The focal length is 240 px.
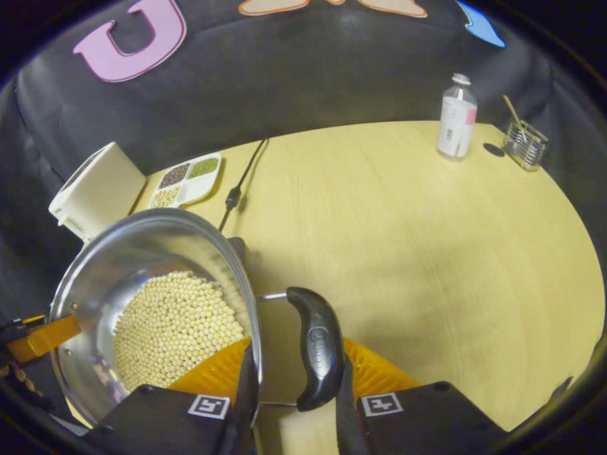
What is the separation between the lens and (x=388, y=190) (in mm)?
337

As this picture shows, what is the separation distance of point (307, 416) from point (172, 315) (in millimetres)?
183

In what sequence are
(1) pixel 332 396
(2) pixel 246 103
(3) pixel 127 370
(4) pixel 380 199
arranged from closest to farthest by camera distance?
(1) pixel 332 396
(3) pixel 127 370
(4) pixel 380 199
(2) pixel 246 103

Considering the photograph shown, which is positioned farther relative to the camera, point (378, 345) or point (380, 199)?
point (380, 199)

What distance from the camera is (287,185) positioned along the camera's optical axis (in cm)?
38.0

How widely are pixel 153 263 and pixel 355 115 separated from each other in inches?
19.94

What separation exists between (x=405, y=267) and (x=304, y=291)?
0.580ft

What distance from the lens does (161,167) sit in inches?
19.46

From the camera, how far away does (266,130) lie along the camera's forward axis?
48.0cm

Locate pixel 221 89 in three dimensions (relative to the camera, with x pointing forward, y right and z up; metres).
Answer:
(0.369, -0.160, 0.323)

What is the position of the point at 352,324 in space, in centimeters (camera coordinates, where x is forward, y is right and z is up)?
(22.1, 5.3, -11.6)

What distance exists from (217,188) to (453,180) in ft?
1.395

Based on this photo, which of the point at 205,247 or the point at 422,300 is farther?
the point at 422,300

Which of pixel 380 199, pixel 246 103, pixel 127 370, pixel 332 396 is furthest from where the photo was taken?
pixel 246 103

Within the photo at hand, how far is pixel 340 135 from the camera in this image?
0.462 metres

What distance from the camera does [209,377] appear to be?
79mm

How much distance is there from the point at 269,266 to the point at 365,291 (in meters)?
0.124

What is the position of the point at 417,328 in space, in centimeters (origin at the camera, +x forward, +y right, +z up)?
(20.2, 12.3, -11.8)

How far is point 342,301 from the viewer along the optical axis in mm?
241

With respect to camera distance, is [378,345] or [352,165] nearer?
[378,345]

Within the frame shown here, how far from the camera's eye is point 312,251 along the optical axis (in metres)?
0.290

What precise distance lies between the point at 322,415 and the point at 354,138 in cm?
51.8

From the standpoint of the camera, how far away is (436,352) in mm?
178
